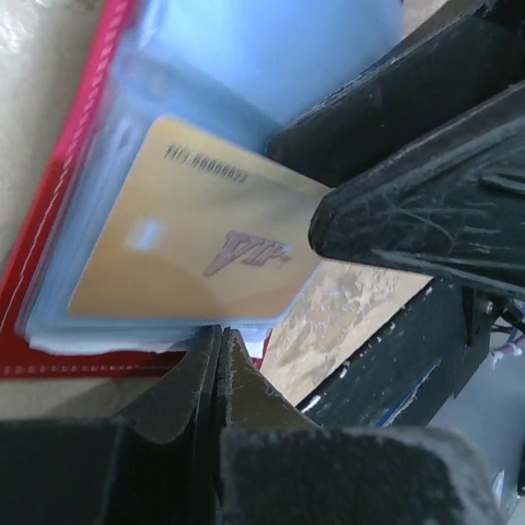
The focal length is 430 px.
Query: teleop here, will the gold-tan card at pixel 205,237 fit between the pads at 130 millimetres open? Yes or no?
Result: yes
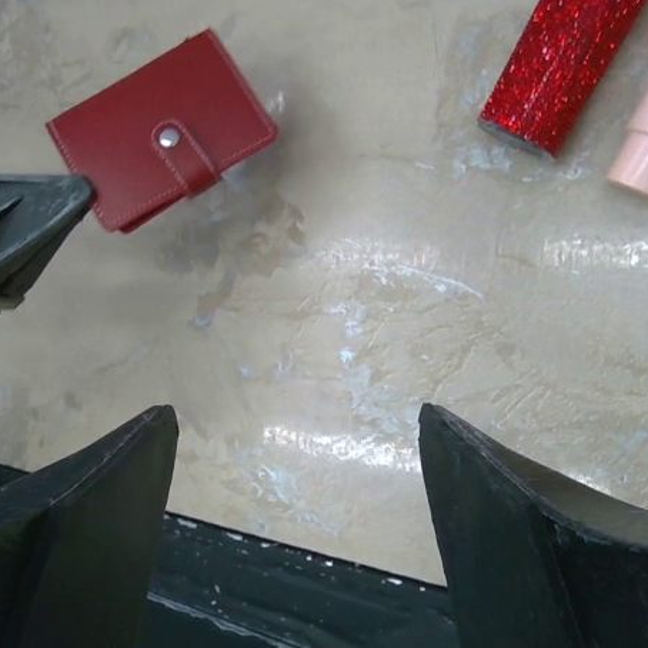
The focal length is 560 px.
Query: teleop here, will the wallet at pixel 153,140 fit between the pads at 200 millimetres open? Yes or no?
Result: yes
